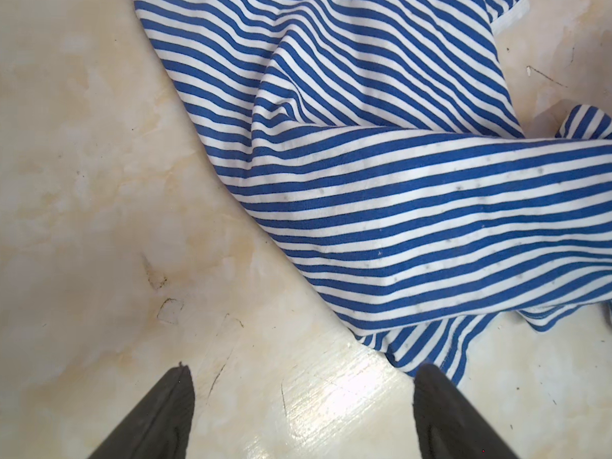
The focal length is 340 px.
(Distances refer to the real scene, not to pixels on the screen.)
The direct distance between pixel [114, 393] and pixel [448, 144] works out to 8 inches.
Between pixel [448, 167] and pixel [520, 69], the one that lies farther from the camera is pixel [520, 69].
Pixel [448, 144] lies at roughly 7 inches from the camera.
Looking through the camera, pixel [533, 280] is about 8 inches away.
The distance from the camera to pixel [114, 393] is 7 inches.
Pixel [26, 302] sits 7 inches from the camera.
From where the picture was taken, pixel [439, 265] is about 7 inches away.
